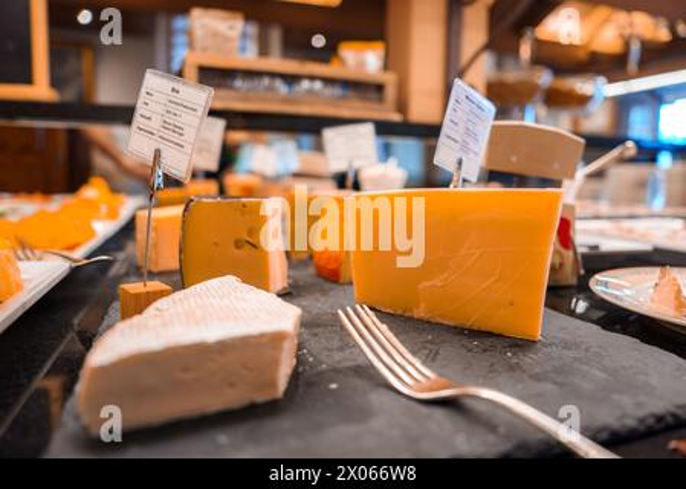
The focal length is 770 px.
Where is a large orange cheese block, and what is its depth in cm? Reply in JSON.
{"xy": [460, 257], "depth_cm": 51.8}
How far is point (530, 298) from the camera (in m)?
0.494
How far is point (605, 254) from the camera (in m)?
0.728
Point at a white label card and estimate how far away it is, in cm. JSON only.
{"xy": [168, 121], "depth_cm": 51.8}
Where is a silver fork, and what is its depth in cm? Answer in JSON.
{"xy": [442, 387], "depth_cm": 39.4}
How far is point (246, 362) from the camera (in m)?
0.387
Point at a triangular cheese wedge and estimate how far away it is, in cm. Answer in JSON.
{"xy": [191, 356], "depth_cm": 38.0}
